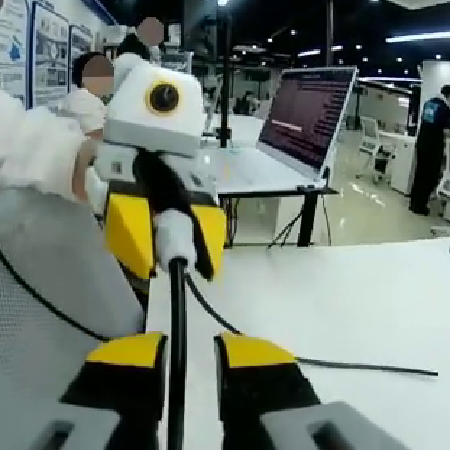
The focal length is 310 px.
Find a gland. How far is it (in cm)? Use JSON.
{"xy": [174, 243], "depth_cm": 15.6}
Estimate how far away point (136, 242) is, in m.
0.154
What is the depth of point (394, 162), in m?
3.668
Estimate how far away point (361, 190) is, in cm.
362.0
